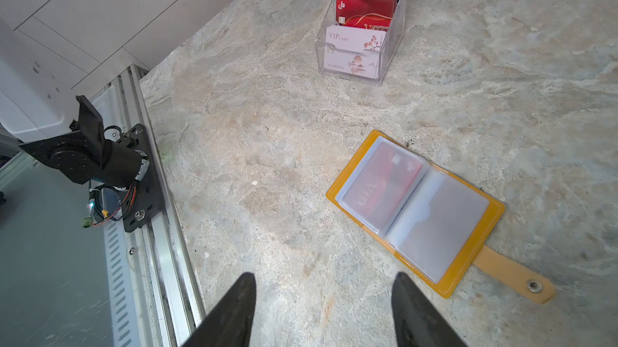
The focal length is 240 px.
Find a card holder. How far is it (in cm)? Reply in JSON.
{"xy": [507, 269], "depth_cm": 21.9}
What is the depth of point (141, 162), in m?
0.413
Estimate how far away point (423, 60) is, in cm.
34.0
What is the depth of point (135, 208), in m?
0.390
